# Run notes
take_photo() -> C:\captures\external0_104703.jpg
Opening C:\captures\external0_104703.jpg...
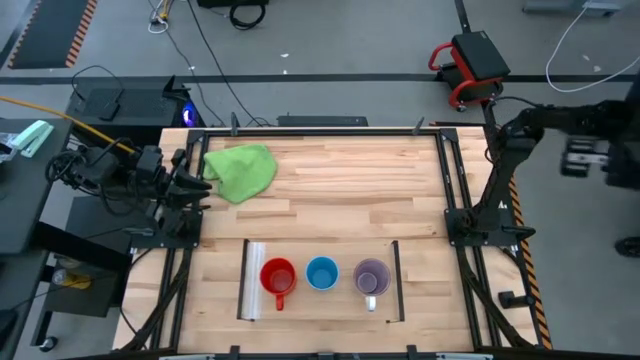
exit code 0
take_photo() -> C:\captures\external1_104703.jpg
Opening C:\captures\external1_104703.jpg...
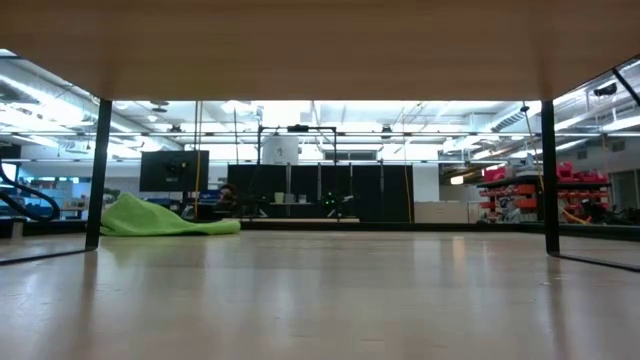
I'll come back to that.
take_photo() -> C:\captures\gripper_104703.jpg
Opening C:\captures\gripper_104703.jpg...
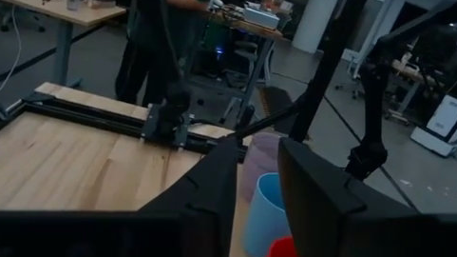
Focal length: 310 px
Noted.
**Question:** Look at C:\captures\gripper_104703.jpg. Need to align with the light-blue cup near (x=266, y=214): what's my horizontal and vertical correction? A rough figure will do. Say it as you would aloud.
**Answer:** right: three centimetres / down: twenty-one centimetres

